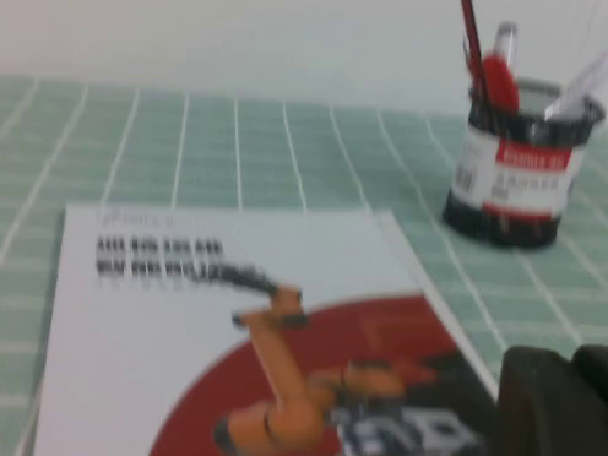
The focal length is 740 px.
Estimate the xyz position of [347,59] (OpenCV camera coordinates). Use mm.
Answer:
(45, -177, 786)

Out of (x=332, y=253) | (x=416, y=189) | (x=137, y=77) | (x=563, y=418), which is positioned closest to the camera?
(x=563, y=418)

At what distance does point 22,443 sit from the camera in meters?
0.323

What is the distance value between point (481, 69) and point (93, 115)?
0.370m

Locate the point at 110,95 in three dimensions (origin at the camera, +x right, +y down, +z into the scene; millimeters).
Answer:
(-201, -138, 771)

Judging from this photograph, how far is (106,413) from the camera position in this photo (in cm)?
34.4

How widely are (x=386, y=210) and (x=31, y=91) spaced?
0.399 meters

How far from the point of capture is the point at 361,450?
13.53 inches

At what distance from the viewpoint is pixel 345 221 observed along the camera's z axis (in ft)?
1.860

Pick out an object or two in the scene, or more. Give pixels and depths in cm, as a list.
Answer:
- brochure [259,345]: 40.8 cm
- pen holder [517,180]: 53.7 cm

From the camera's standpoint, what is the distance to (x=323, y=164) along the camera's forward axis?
66.8 centimetres

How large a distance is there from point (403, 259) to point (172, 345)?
19.2cm

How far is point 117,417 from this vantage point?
34.3 centimetres

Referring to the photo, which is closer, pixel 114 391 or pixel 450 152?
pixel 114 391

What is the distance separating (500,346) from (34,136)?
0.435 m

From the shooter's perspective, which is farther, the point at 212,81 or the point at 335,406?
the point at 212,81

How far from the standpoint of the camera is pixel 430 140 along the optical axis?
2.492 ft

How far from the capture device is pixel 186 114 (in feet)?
2.452
